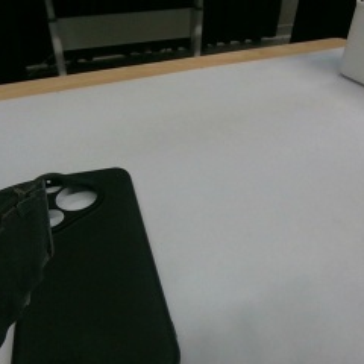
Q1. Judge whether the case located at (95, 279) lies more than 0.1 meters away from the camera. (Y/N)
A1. Y

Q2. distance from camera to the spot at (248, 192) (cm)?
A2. Its depth is about 26.3 centimeters.

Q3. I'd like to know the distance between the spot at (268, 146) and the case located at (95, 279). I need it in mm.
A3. Looks like 208 millimeters.

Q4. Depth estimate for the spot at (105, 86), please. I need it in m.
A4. I'd say 0.402 meters.

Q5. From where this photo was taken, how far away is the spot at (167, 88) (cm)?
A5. Maybe 40.7 centimeters.

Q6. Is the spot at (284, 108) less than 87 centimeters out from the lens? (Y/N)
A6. Y

